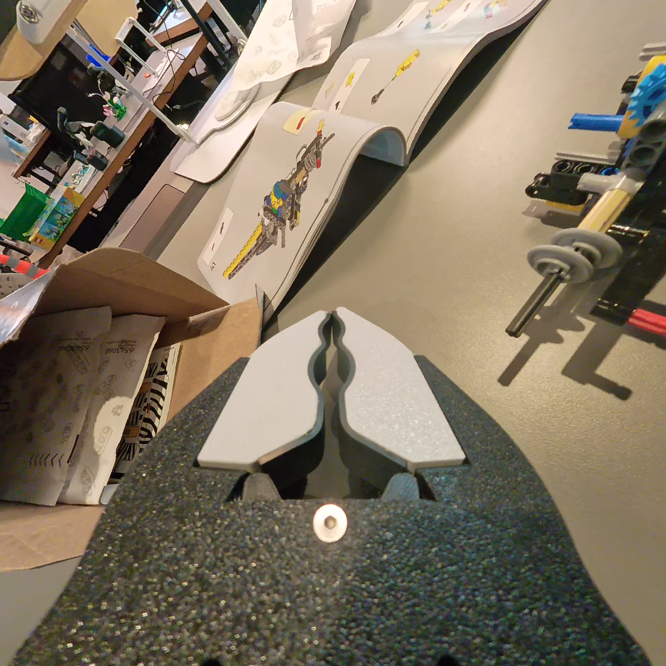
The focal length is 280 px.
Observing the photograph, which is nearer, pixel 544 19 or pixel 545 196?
pixel 545 196

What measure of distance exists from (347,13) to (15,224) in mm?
1606

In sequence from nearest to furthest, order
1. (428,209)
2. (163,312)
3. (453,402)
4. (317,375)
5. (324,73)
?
(453,402), (317,375), (428,209), (163,312), (324,73)

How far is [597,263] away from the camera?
0.287ft

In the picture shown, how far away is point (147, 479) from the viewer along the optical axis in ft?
0.198

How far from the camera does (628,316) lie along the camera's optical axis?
0.251 feet

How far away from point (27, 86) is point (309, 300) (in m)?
2.880

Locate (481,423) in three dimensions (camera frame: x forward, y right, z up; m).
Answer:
(0.072, 0.038, -0.023)

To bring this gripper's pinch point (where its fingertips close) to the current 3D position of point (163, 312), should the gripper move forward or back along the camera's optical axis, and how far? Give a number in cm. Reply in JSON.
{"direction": "forward", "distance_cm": 8.8}

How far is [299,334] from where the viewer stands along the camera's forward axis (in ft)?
0.349

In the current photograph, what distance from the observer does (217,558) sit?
0.149 ft

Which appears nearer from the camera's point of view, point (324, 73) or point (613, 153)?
point (613, 153)

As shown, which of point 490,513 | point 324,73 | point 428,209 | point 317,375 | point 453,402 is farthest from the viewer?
point 324,73

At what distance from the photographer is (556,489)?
10.0cm

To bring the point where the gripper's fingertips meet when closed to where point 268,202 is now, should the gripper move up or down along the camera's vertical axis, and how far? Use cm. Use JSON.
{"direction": "up", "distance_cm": 9.0}

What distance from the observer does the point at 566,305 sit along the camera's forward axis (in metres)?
0.118

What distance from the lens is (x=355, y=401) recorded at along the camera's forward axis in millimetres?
79

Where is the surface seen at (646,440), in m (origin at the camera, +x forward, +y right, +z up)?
(0.093, 0.105, -0.036)

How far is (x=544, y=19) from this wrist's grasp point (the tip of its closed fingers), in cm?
23.2

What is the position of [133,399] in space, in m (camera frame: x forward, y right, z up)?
(0.206, -0.148, -0.049)

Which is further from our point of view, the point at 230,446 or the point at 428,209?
the point at 428,209

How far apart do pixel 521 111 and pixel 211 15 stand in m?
1.697

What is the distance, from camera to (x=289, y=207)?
0.196 metres

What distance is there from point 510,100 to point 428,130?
4.7 cm

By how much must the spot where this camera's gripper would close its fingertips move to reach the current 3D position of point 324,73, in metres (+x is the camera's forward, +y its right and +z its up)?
(0.144, -0.008, 0.258)

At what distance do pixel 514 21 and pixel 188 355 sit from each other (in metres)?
0.317

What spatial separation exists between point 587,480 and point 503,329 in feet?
0.200
